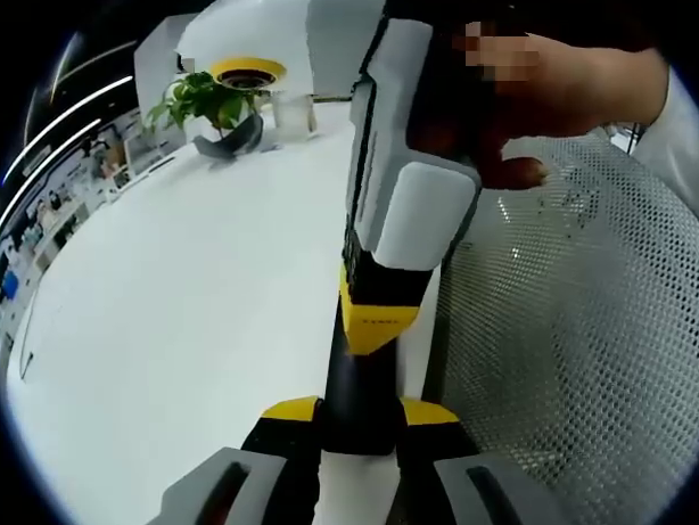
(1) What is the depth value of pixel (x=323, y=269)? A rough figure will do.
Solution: 20 cm
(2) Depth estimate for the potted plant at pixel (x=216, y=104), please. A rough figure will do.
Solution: 42 cm
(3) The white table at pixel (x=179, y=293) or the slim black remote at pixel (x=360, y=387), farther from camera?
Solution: the white table
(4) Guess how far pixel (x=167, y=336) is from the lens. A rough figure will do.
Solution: 15 cm
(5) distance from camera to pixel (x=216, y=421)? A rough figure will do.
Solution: 11 cm
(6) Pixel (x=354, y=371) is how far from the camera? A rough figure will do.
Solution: 11 cm
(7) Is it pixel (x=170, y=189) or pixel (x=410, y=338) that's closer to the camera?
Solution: pixel (x=410, y=338)
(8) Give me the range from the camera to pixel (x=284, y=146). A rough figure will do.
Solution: 49 cm
